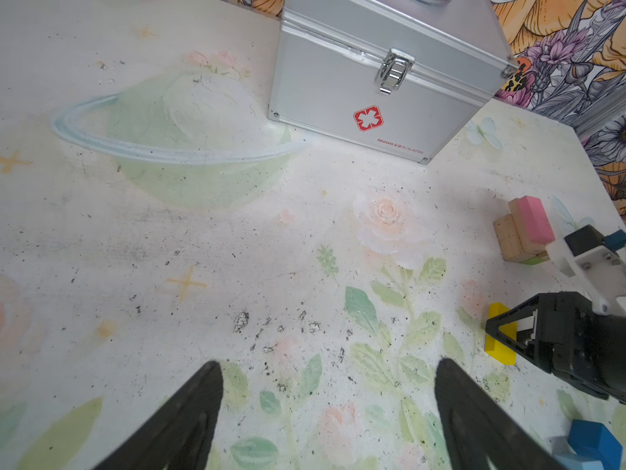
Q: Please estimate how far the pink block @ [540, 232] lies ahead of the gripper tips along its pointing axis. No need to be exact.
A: 243 mm
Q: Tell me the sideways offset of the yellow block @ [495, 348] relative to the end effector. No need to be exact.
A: right: 195 mm
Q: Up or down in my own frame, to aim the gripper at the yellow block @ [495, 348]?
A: down
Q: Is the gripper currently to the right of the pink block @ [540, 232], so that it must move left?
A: no
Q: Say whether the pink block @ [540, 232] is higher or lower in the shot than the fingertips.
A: higher
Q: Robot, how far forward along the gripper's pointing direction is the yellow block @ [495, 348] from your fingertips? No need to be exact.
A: 152 mm
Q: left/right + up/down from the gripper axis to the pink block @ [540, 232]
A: right: 279 mm, down: 75 mm
